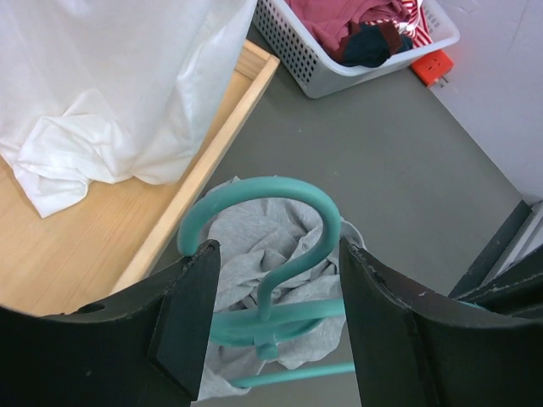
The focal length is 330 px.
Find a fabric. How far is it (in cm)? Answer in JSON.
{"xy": [370, 44], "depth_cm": 41.9}
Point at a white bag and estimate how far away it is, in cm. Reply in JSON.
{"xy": [114, 85], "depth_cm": 27.6}
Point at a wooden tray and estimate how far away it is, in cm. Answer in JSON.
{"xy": [64, 260], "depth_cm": 32.2}
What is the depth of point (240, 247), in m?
0.36
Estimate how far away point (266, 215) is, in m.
0.38
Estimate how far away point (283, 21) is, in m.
0.46
